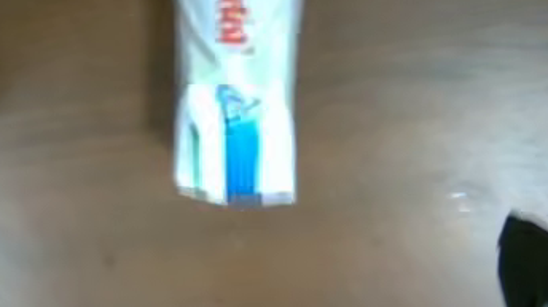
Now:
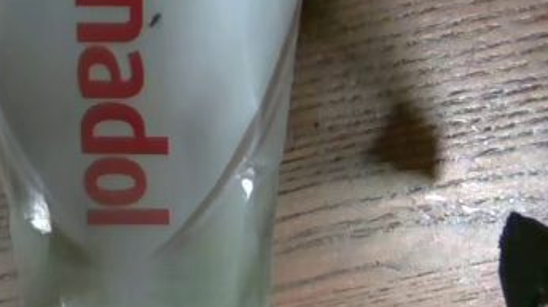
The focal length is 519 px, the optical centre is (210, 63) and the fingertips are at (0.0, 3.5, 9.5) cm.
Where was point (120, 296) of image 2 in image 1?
[227, 75]
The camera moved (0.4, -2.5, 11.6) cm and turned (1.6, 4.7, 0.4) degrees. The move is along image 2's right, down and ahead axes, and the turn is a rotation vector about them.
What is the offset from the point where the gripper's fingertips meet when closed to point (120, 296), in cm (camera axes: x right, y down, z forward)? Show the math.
In image 1: (227, 75)
Lens distortion: small
Corrected for the turn = (227, 75) rotated by (-1.6, -4.7, -0.4) degrees = (185, 90)
Shift in y = 90 − 296 = -206 px
Pixels from centre = 90 − 63 = 27 px
Depth = (focal length × move down − pixels from centre × move ahead) ÷ shift = (519 × (-2.5) − 27 × 11.6) ÷ (-206) = (-1297.5 − 313.2) ÷ (-206) = -1610.7 ÷ (-206) = 7.8 cm
Right of the camera = (x − centre x) × depth ÷ focal length = (120 − 210) × 7.8 ÷ 519 = -1.4 cm
Down from the camera = (y − centre y) × depth ÷ focal length = (296 − 63) × 7.8 ÷ 519 = 3.5 cm
Offset = (right, down, depth) − fingertips = (-1.4, 3.5, 7.8) − (0.0, 3.5, 9.5) = (-1.4, 0.0, -1.7) cm
Between the fingers? yes
